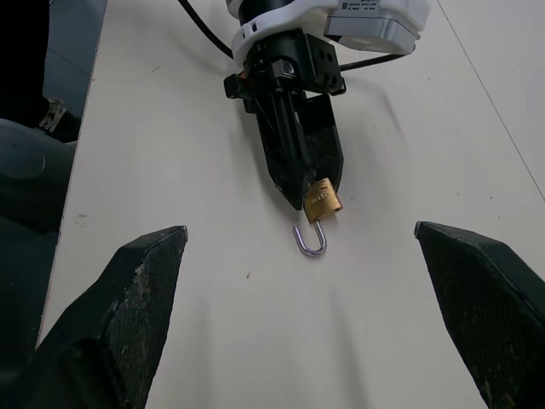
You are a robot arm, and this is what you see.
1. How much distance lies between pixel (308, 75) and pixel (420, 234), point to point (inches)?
5.2 in
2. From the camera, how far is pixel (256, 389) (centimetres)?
18.0 cm
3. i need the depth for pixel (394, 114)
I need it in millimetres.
299 mm
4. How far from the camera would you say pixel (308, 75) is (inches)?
7.8 in
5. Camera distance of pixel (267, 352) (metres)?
0.190 m
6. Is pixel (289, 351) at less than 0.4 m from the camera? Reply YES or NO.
YES
